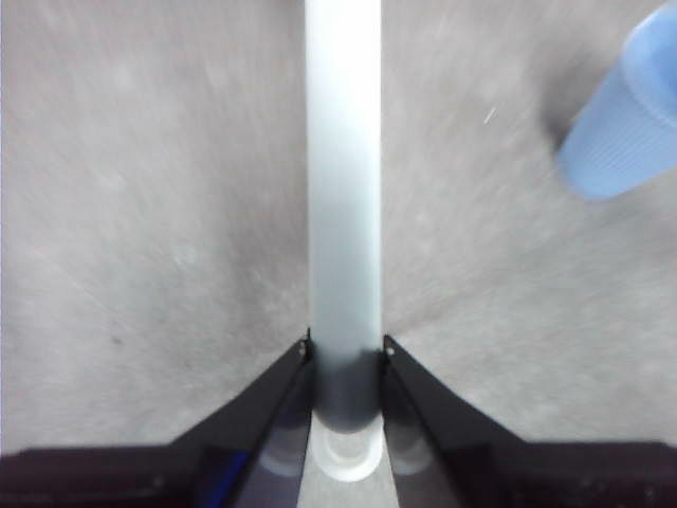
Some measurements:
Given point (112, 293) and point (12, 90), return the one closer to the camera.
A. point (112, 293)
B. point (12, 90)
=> A
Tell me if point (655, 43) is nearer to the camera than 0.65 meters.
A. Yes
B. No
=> A
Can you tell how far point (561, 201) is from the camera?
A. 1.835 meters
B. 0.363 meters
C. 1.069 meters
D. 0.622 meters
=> B
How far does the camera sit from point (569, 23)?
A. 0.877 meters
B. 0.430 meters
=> B
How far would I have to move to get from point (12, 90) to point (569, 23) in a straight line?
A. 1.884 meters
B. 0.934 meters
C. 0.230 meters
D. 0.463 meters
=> D
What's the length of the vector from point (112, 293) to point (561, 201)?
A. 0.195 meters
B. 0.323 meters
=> B
